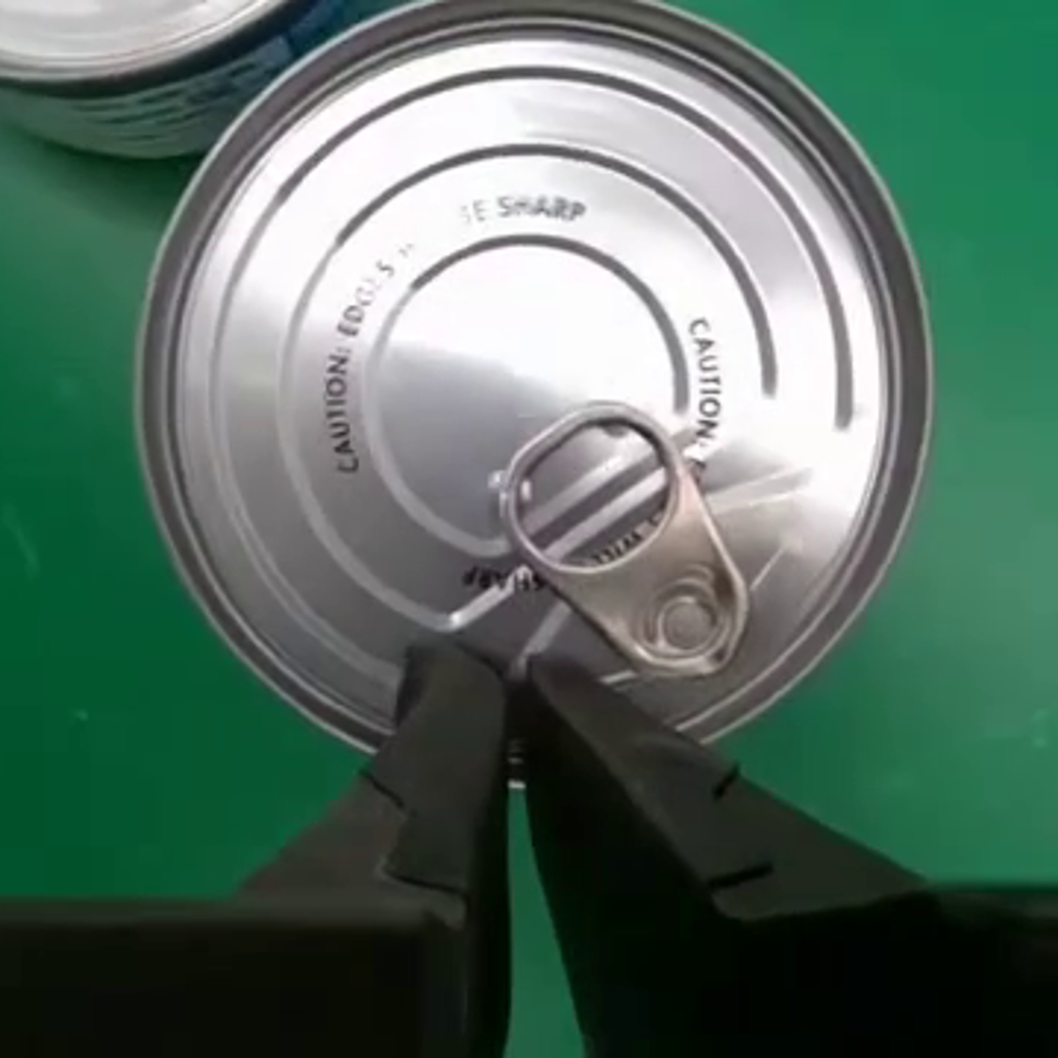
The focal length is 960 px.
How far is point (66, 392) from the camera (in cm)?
12.8
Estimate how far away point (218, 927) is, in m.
0.035
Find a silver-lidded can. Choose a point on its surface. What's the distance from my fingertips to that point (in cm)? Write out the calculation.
Where the fingertips would meet: pixel (524, 696), depth ≈ 10.9 cm
Silver-lidded can: pixel (533, 216), depth ≈ 10.1 cm
Forward = object depth − fingertip depth = 10.1 − 10.9 = -0.8 cm
Right of the fingertips ≈ 0.0 cm
Down from the fingertips ≈ -5.2 cm
Total distance = √(forward² + right² + down²) = √((-0.8)² + 0.0² + (-5.2)²) = 5.3 cm
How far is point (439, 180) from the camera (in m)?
0.102
